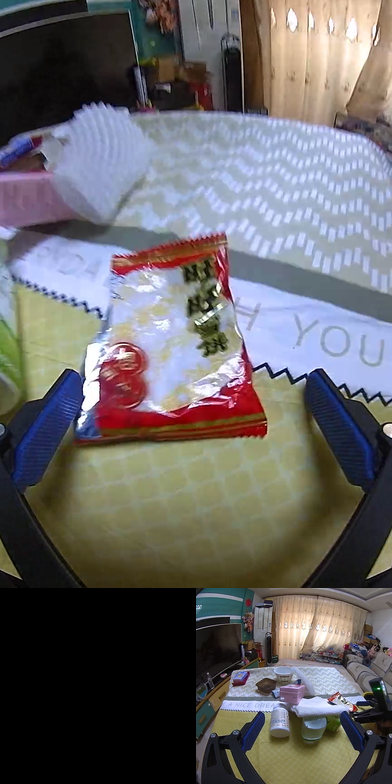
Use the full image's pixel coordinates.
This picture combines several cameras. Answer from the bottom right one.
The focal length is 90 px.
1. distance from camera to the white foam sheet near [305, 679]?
32.3 cm
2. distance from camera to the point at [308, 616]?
218.3 cm
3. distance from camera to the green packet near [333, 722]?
18.8 cm
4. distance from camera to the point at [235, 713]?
24.8 cm
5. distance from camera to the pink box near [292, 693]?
22.4 cm
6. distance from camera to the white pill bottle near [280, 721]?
19.3 cm
